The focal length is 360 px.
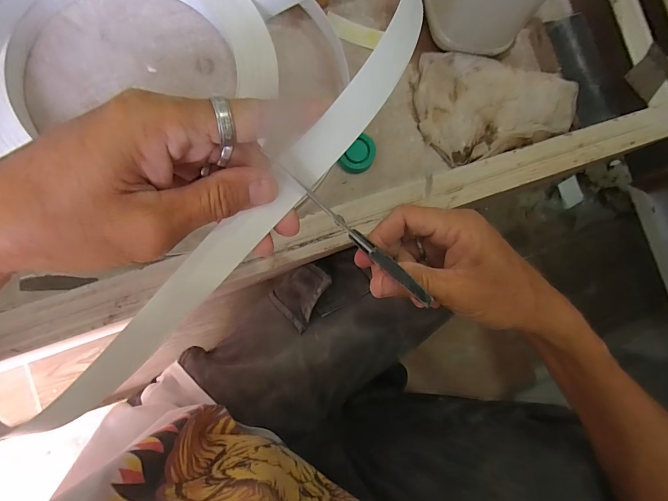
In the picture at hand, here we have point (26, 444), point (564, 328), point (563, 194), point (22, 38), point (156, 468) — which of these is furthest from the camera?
point (563, 194)

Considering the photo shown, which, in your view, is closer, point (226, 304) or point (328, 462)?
point (328, 462)

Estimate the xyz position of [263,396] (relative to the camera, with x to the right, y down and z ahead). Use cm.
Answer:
(-7.3, 15.4, 37.4)

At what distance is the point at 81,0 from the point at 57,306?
0.29 m

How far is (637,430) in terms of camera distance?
0.780 feet

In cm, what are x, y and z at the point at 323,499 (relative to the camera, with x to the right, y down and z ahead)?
(-0.8, 21.7, 30.8)

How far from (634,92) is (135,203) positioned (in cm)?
48.8

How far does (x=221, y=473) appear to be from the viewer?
0.29 metres

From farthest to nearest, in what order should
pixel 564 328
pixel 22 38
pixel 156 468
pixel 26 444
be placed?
1. pixel 26 444
2. pixel 22 38
3. pixel 156 468
4. pixel 564 328

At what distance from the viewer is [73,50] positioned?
1.143 ft

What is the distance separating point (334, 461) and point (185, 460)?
0.543 feet

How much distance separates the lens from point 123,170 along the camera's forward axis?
138 millimetres

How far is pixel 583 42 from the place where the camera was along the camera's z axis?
40.9 cm

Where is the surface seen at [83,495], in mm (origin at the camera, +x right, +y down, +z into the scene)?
(-145, 143, 210)

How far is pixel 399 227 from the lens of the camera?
23.8cm

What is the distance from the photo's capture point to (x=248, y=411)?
383 mm

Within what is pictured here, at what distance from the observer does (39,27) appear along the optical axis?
13.45 inches

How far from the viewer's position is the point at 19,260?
14.2 cm

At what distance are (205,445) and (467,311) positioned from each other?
273 mm

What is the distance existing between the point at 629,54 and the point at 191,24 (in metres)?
0.46

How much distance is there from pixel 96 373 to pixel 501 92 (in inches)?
16.68

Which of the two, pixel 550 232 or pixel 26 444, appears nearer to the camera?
pixel 26 444

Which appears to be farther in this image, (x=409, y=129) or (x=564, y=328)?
(x=409, y=129)
